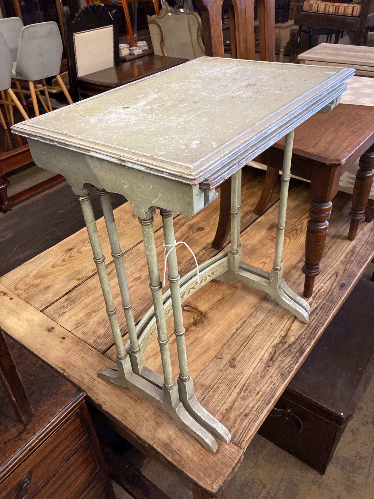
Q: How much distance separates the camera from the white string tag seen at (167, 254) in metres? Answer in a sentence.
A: Along the camera's viewing axis, the white string tag seen at (167, 254) is 1.12 m out.
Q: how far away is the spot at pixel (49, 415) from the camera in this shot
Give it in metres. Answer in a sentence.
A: The depth of the spot at pixel (49, 415) is 1.32 m.
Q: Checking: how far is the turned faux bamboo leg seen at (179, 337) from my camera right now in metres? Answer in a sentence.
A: The turned faux bamboo leg seen at (179, 337) has a depth from the camera of 1.25 m.
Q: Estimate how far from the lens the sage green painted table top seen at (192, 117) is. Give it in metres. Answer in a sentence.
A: The sage green painted table top seen at (192, 117) appears at a camera distance of 1.13 m.
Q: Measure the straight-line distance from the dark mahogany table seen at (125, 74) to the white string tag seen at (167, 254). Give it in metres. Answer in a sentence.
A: The straight-line distance between the dark mahogany table seen at (125, 74) and the white string tag seen at (167, 254) is 2.57 m.
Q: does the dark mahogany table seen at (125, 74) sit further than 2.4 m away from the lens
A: Yes.
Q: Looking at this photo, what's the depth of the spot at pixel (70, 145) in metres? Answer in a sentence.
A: By my estimate, the spot at pixel (70, 145) is 1.08 m from the camera.
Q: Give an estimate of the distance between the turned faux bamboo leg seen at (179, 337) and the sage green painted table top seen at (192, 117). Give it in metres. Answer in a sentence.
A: Taking depth into account, the turned faux bamboo leg seen at (179, 337) and the sage green painted table top seen at (192, 117) are 0.44 m apart.
